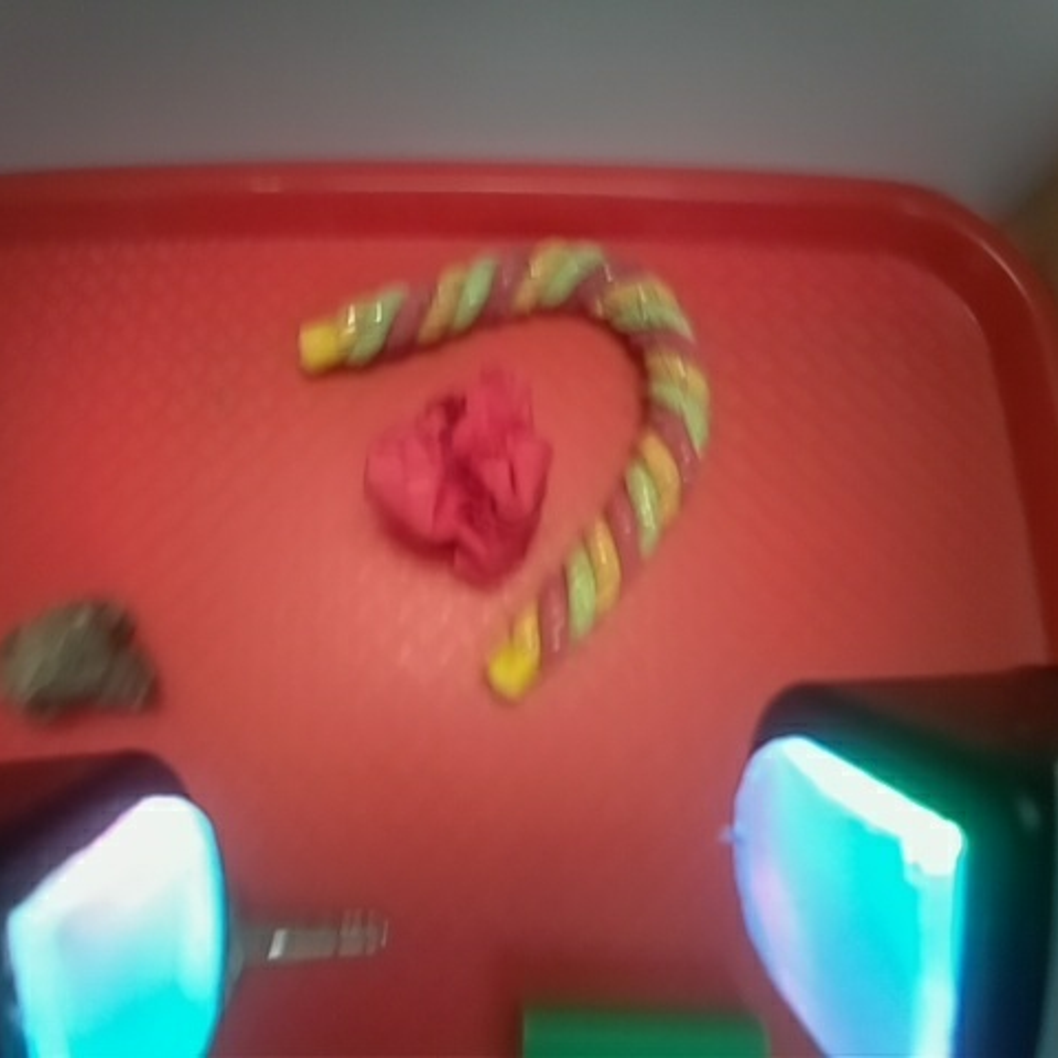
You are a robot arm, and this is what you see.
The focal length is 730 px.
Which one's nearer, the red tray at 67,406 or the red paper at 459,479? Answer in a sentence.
Of the red tray at 67,406 and the red paper at 459,479, nearest the camera position is the red paper.
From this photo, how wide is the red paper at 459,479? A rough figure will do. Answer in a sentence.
The real width of the red paper at 459,479 is roughly 4 cm.
